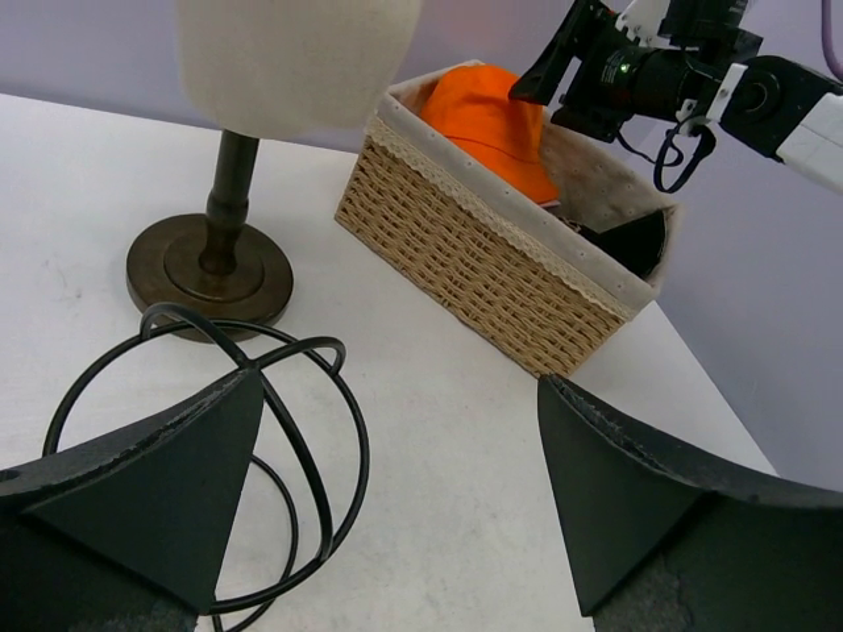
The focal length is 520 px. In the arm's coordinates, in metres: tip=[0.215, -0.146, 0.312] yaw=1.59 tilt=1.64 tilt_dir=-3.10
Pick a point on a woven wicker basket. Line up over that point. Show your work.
Woven wicker basket: at (490, 253)
Going straight down, the gripper lands at: (321, 495)
Error right in the image ≈ 0.169 m
Error up in the image ≈ 0.353 m
Image right, in the arm's axes = (cos(yaw), sin(yaw)) = (cos(1.59), sin(1.59)) = (-0.019, 1.000)
Image up, in the arm's axes = (-sin(yaw), cos(yaw)) = (-1.000, -0.019)
Move = error right × image right + error up × image up = 0.169 × (-0.019, 1.000) + 0.353 × (-1.000, -0.019) = (-0.356, 0.162) m
New position = tip + move = (0.215, -0.146) + (-0.356, 0.162) = (-0.141, 0.016) m
Distance to move = √((-0.356)² + 0.162²) = 0.391 m
Lined up to begin with (within 0.02 m)? 0.391 ≥ 0.02, so no
